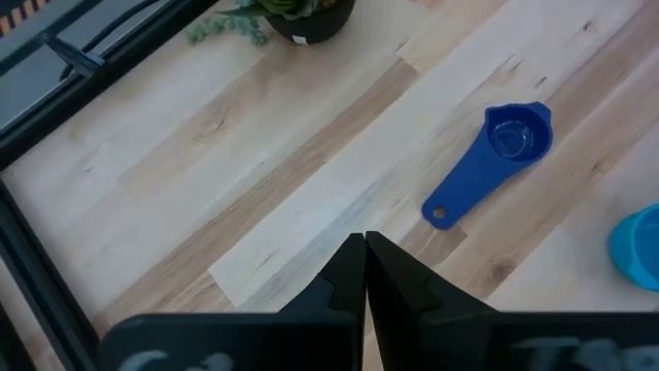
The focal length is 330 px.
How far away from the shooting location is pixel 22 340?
288mm

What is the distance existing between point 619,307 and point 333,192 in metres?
0.244

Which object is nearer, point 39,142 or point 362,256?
point 362,256

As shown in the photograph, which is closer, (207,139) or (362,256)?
(362,256)

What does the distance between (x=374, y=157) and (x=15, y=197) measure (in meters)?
0.356

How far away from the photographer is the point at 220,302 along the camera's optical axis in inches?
11.21

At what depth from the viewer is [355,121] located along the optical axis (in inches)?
12.53

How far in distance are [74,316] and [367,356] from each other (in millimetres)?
248

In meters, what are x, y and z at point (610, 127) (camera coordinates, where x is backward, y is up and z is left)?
(-0.295, 0.055, -0.248)

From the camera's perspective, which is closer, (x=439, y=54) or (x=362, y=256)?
(x=362, y=256)

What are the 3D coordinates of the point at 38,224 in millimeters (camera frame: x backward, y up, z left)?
(-318, -34, 284)

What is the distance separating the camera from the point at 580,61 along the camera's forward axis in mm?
315

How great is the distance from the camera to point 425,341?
2.18 inches

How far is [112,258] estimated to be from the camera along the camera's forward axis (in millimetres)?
303

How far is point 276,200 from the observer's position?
0.999 feet

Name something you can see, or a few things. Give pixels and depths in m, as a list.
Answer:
- dark blue cup [492,164]: 0.273 m

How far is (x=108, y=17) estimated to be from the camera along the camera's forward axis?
0.358 m

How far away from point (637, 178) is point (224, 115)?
1.236ft
